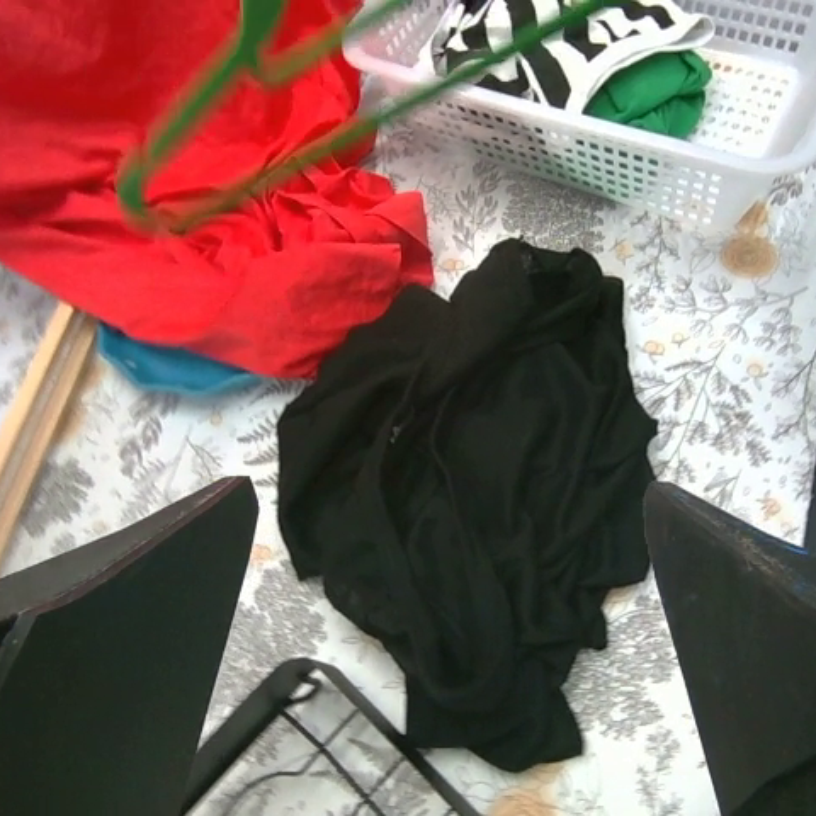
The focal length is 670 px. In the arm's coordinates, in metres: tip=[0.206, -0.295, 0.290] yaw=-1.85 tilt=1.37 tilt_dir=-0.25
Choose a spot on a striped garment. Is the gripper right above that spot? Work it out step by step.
Striped garment: at (560, 75)
Where the gripper would land: (500, 646)
Offset right in the image ≈ 0.055 m
Offset up in the image ≈ 0.396 m
Image right, in the arm's axes = (cos(yaw), sin(yaw)) = (cos(-1.85), sin(-1.85)) = (-0.276, -0.961)
Image up, in the arm's axes = (-sin(yaw), cos(yaw)) = (0.961, -0.276)
Move = offset right * image right + offset up * image up = 0.055 * (-0.276, -0.961) + 0.396 * (0.961, -0.276) = (0.365, -0.162) m
Goal = tip + move = (0.206, -0.295) + (0.365, -0.162) = (0.571, -0.457) m
Length of the move = sqrt(0.365^2 + (-0.162)^2) = 0.399 m
Lined up (within 0.02 m)? 0.399 >= 0.02, so no
